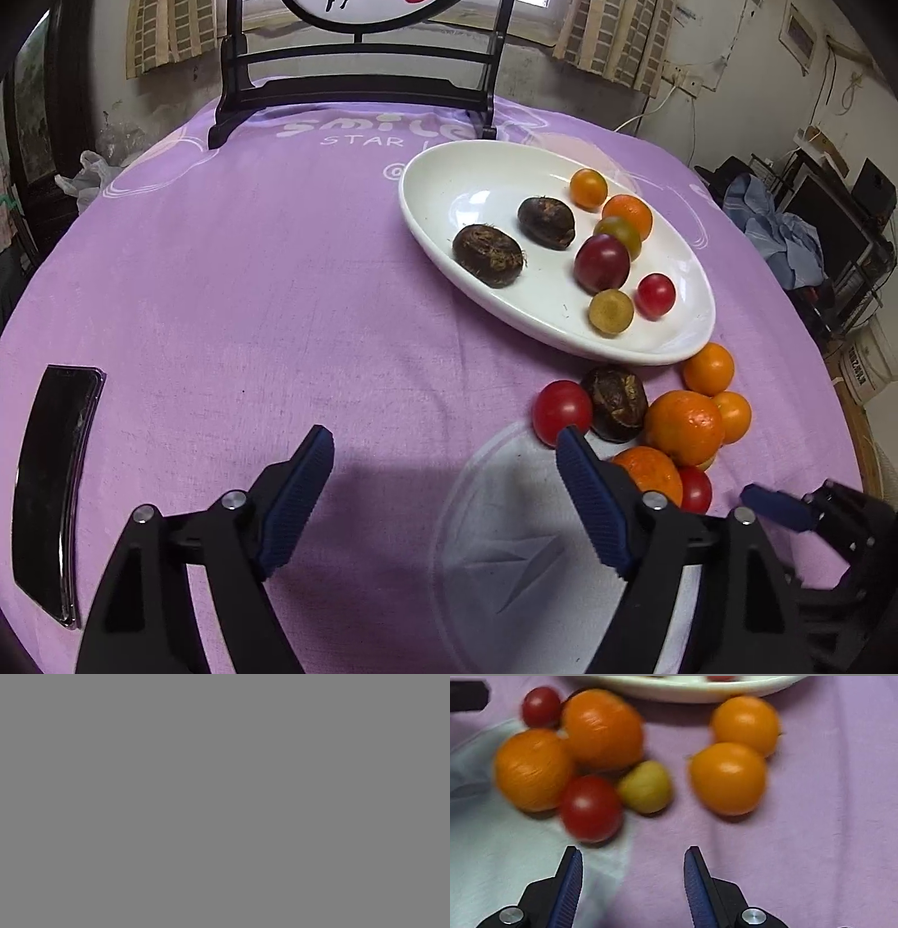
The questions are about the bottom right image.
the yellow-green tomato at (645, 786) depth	149 mm
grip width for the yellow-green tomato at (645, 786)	26 mm
